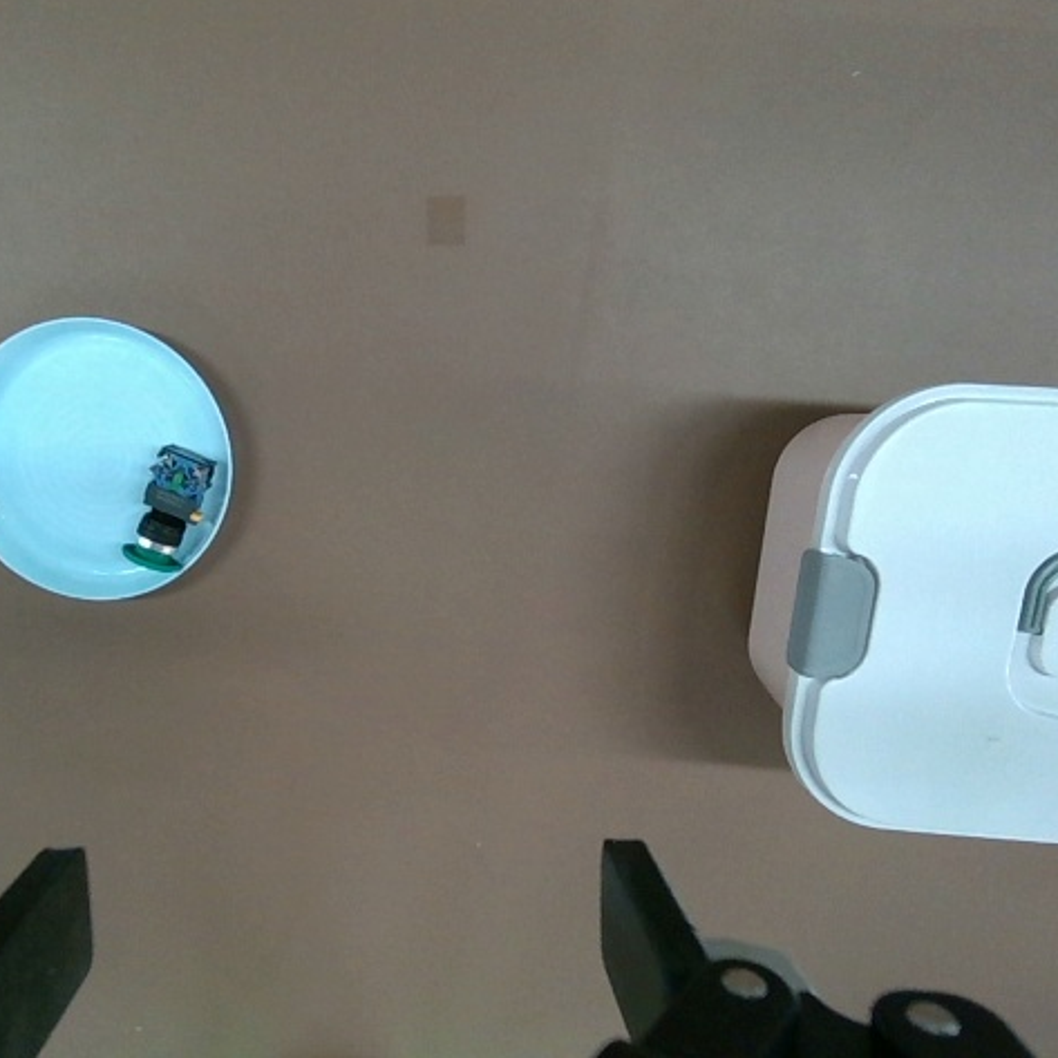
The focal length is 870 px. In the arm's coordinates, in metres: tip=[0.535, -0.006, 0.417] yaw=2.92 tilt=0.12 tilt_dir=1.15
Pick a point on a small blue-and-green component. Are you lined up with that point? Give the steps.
Small blue-and-green component: pixel (175, 504)
Spot straight below the gripper: (404, 490)
Gap right in the image: about -0.146 m
Gap up in the image: about -0.001 m
Image right, in the arm's axes = (cos(yaw), sin(yaw)) = (cos(2.92), sin(2.92)) = (-0.976, 0.220)
Image up, in the arm's axes = (-sin(yaw), cos(yaw)) = (-0.220, -0.976)
Move = gap right * image right + gap up * image up = -0.146 * (-0.976, 0.220) + (-0.001) * (-0.220, -0.976) = (0.143, -0.031) m
Goal = tip + move = (0.535, -0.006) + (0.143, -0.031) = (0.678, -0.037) m
Length of the move = sqrt(0.143^2 + (-0.031)^2) = 0.146 m
Lined up (within 0.02 m)? 0.146 >= 0.02, so no
